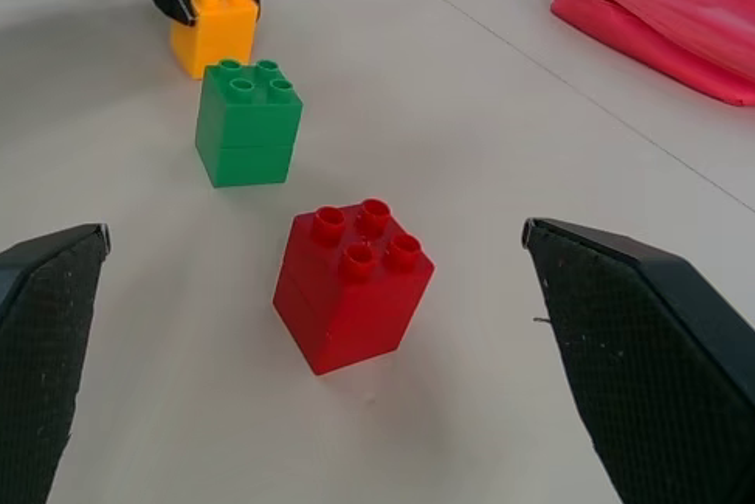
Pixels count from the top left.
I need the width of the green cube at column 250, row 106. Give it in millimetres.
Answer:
I'd put it at 42 millimetres.
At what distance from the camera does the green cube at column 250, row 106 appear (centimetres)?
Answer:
Approximately 23 centimetres.
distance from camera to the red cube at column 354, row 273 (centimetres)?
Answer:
Roughly 16 centimetres.
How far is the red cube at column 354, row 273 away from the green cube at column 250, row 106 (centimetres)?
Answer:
I'd say 9 centimetres.
